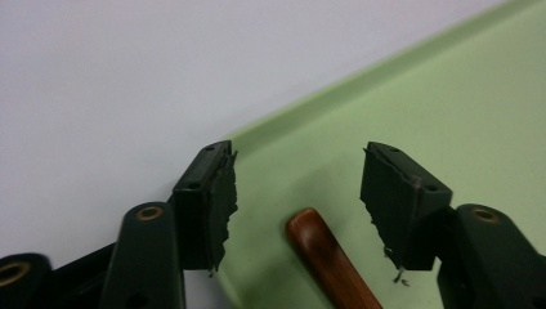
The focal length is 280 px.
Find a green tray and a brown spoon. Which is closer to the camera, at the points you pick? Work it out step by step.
Green tray: at (448, 103), depth ≈ 15.2 cm
Brown spoon: at (316, 245), depth ≈ 11.1 cm
Comparison: 11.1 < 15.2
Closer to the camera: brown spoon
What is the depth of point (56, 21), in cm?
17.6
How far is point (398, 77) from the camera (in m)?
0.158
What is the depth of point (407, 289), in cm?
10.7
